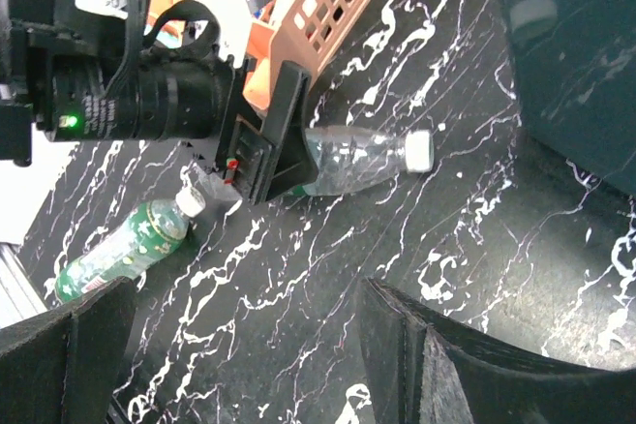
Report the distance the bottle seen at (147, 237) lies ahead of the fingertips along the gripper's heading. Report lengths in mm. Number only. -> 209
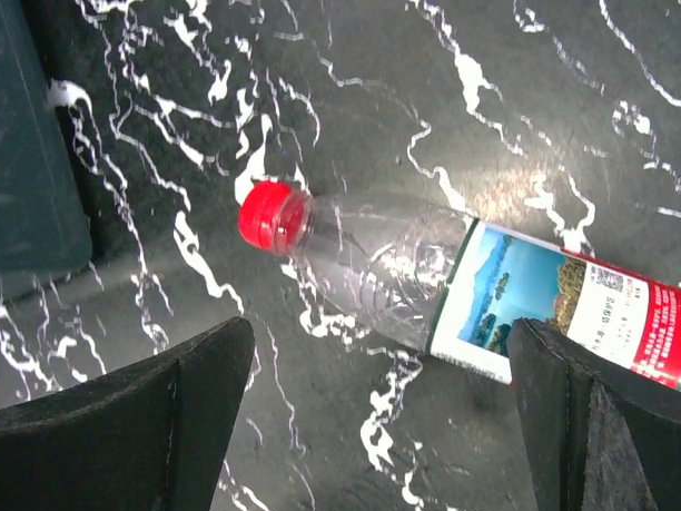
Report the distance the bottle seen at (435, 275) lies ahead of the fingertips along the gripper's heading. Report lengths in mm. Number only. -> 36
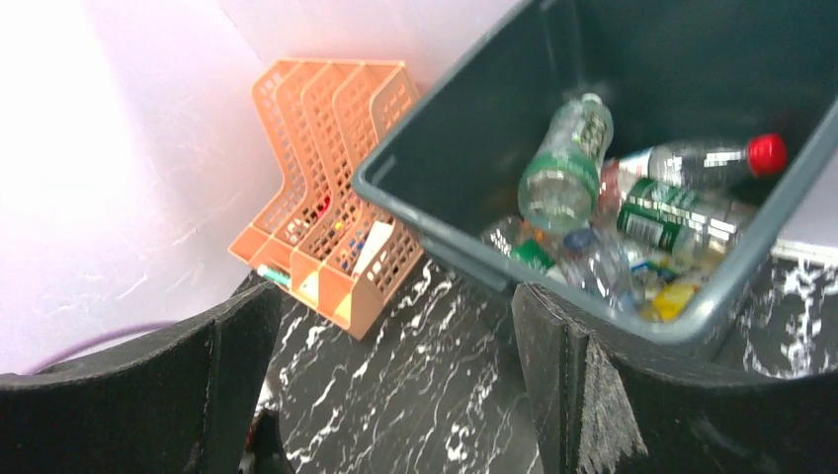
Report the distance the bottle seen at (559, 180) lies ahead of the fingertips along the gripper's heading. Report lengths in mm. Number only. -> 173
